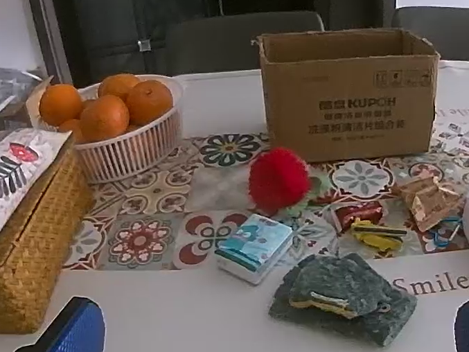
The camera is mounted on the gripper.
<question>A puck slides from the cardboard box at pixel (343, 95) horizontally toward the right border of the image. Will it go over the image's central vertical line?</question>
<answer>no</answer>
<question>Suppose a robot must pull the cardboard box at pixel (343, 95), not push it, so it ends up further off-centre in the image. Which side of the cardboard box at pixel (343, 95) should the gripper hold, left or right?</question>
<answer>right</answer>
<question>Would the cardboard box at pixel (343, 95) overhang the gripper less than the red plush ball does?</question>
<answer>no</answer>
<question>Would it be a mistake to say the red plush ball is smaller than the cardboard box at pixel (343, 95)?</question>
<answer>no</answer>
